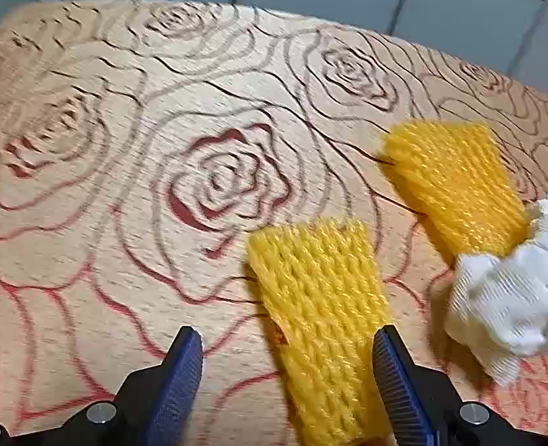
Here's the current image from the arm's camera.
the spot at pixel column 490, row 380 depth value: 13.3 centimeters.
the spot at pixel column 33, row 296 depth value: 12.6 centimeters.
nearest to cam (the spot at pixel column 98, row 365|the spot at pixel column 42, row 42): The spot at pixel column 98, row 365.
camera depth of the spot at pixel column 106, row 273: 13.7 centimeters.
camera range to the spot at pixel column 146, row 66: 22.6 centimeters.
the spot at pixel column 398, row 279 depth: 15.7 centimeters.
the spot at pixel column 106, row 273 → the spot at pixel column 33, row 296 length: 2.9 centimeters.
